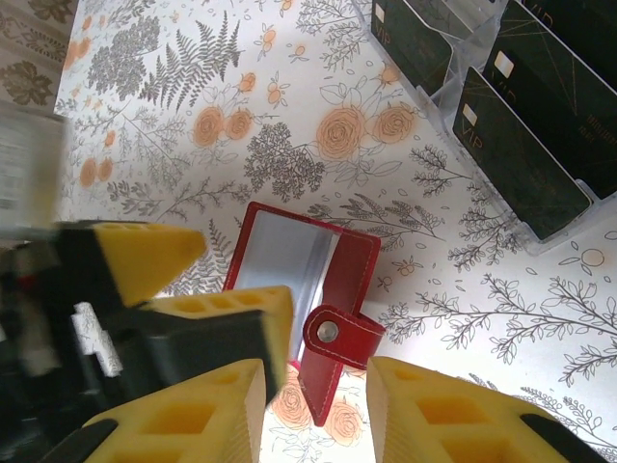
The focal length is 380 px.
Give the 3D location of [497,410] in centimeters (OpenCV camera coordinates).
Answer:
(3.2, 3.1, 6.4)

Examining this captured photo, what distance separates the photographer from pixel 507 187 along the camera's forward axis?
0.20 m

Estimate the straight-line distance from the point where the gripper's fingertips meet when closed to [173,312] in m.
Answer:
0.06

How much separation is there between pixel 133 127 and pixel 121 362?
38.3cm

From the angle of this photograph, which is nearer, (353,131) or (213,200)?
(353,131)

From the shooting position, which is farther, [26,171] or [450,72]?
[450,72]

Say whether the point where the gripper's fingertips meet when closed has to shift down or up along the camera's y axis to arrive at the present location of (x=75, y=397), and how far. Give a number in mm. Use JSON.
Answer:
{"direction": "down", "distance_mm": 18}

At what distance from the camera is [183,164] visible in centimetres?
37.0

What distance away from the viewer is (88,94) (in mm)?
504

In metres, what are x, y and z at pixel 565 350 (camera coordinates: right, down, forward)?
(0.127, 0.060, 0.186)

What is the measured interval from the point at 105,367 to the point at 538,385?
198 millimetres

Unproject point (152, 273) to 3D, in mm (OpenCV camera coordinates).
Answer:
(-95, 25, 224)

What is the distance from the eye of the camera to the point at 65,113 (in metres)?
0.53

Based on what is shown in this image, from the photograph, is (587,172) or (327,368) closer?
(587,172)

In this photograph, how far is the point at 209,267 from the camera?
329 millimetres

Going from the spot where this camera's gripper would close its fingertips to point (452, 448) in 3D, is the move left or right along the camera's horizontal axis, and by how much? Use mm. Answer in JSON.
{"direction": "right", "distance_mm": 21}

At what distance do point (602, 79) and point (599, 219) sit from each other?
8.0 centimetres

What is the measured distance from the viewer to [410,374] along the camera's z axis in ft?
0.26

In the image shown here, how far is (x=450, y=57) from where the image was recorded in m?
0.19

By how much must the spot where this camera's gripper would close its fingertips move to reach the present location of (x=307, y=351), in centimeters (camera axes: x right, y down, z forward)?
(-0.4, 4.1, 14.7)

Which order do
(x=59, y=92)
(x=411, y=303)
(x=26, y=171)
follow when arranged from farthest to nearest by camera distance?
(x=59, y=92), (x=411, y=303), (x=26, y=171)

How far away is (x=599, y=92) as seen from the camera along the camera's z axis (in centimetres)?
13.6

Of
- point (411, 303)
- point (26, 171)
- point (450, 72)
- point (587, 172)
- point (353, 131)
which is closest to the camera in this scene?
point (26, 171)

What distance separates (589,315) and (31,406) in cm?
23.6

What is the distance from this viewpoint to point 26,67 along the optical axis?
584mm

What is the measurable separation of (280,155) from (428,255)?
144mm

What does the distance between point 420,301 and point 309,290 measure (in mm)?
73
